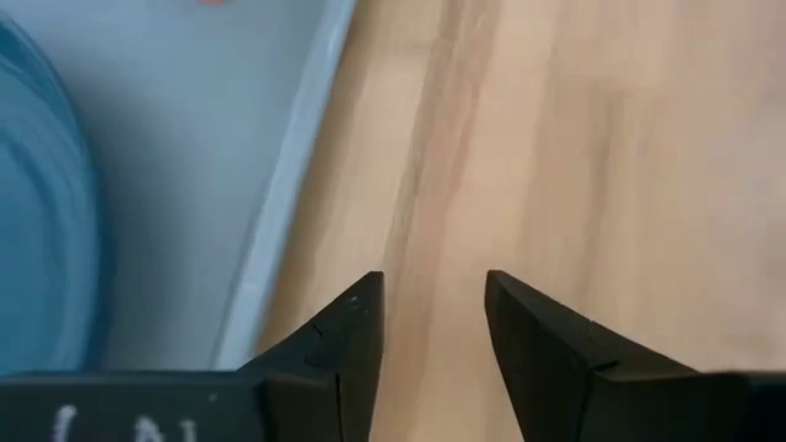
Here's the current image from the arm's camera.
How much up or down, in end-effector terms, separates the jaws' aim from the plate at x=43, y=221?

Up by 0.4 centimeters.

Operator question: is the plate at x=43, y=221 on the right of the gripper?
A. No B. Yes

A

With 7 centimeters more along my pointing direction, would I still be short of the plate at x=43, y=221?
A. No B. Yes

A

